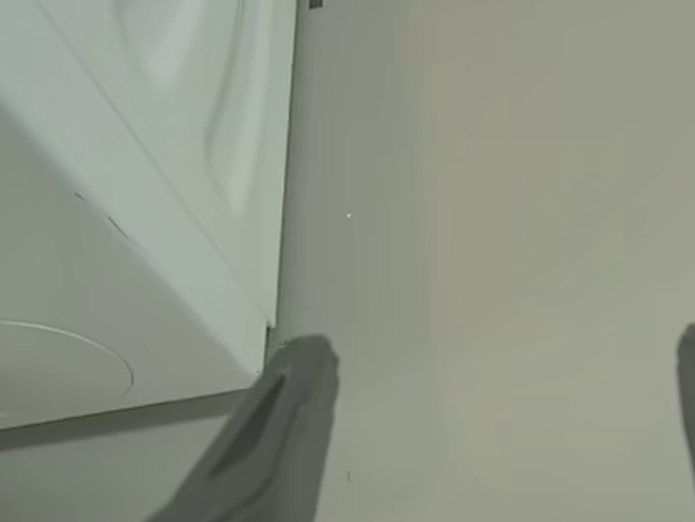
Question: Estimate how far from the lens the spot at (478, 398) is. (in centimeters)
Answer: 48.6 centimeters

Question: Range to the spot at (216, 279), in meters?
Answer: 0.462 meters

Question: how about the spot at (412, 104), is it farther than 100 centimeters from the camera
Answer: no

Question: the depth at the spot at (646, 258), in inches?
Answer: 19.6 inches

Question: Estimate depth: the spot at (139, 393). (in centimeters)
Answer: 51.5 centimeters

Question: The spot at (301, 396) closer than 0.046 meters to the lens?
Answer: no

